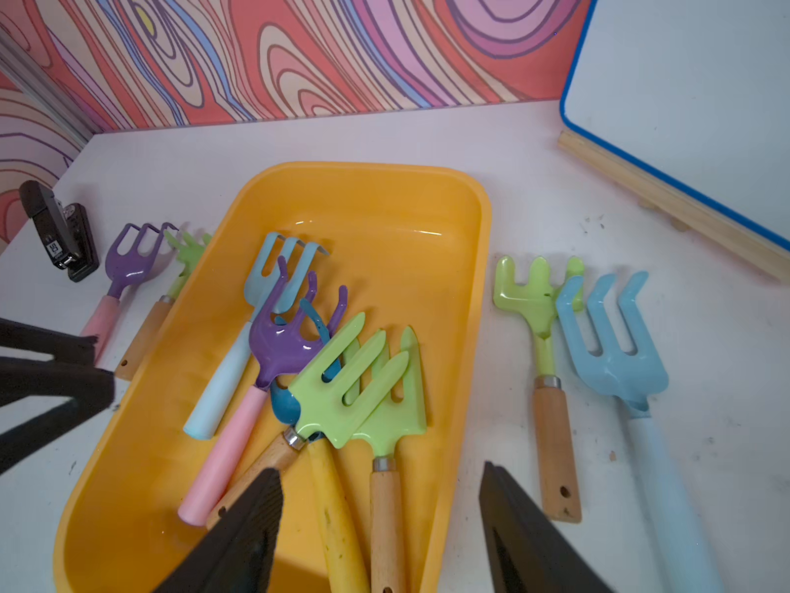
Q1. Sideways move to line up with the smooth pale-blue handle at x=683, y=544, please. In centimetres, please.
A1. 17 centimetres to the right

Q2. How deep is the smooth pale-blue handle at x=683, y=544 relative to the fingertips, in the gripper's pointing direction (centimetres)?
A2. 5 centimetres

